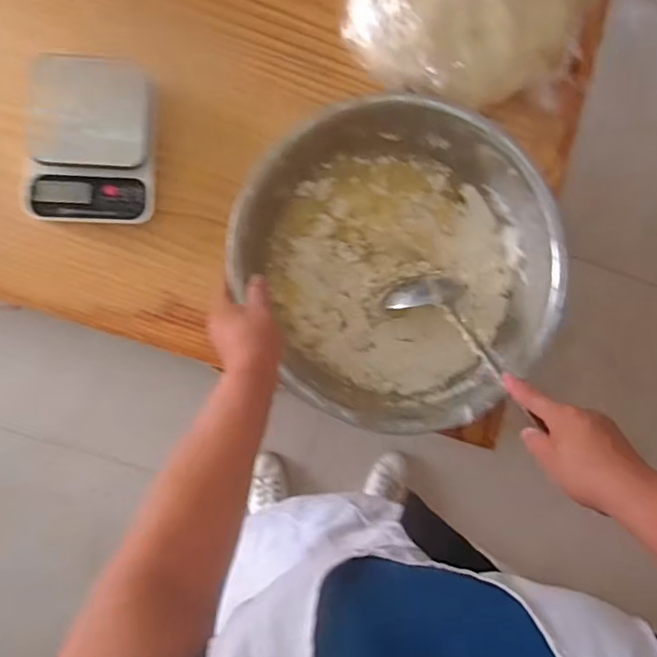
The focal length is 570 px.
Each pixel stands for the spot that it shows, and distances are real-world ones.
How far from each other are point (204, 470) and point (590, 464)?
295 mm

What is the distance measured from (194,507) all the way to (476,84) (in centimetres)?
54.3

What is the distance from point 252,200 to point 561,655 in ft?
1.397

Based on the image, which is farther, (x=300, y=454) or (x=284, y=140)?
(x=300, y=454)

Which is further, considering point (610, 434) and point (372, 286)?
point (372, 286)

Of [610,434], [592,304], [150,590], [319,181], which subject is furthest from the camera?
[592,304]

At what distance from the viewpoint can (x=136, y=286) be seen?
24.18 inches

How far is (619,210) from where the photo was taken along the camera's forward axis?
1494 millimetres

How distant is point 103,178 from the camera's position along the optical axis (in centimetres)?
59.5

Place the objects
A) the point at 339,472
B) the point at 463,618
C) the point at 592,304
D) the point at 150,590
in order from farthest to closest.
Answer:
the point at 592,304, the point at 339,472, the point at 150,590, the point at 463,618

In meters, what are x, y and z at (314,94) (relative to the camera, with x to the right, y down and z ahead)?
(-0.017, -0.269, 0.658)

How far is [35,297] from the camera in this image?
0.584m

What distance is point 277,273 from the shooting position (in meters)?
0.608

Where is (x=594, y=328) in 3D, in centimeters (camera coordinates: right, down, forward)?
(68.1, 0.1, 146.4)

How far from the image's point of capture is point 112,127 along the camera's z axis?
59.0 cm

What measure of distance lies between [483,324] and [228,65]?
1.362ft

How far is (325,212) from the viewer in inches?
24.20

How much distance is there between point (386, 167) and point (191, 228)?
0.227m

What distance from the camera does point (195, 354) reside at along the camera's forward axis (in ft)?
1.996

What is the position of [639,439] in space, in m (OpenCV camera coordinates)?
(0.797, 0.285, 1.464)

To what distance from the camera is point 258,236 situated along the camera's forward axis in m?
0.557

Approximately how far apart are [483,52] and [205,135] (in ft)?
1.071

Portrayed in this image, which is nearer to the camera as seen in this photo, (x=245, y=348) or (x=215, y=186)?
(x=245, y=348)
